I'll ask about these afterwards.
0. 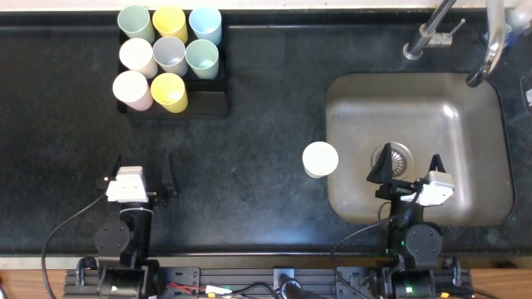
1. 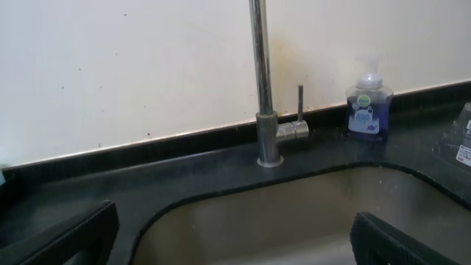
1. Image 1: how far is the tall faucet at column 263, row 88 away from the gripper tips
324 mm.
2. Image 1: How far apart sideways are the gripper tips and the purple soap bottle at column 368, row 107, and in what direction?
Right: 248 mm.
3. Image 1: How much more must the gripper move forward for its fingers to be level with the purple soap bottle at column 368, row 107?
363 mm.
